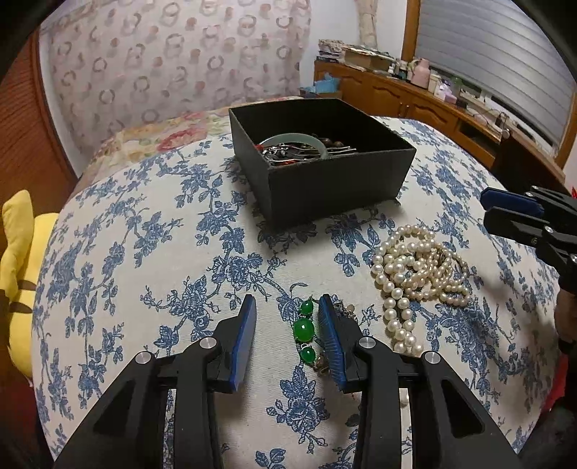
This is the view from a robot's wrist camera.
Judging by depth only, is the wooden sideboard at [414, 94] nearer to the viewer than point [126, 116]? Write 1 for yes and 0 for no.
1

